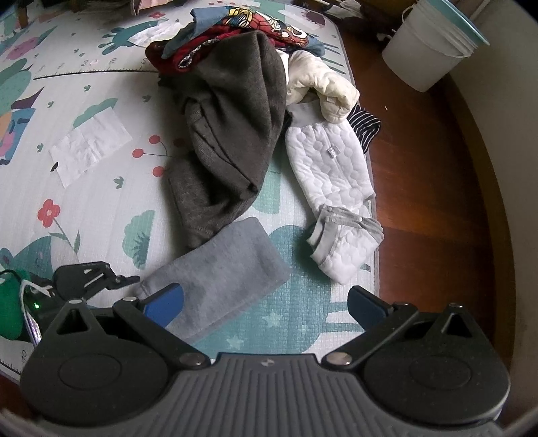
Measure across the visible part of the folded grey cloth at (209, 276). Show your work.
Real size ≈ 12.3 cm
Edges: (192, 250), (235, 316)
Size in the image = √((235 - 192)² + (316 - 250)²) = 79 px
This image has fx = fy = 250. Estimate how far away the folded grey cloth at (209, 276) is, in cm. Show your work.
Depth = focal length · real size / size in the image = 250 · 12.3 / 79 = 38.9 cm
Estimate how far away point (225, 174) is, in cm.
39.3
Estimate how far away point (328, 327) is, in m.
0.439
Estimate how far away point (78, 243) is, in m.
0.362
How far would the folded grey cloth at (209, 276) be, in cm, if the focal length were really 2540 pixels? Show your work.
Depth = focal length · real size / size in the image = 2540 · 12.3 / 79 = 395.5 cm
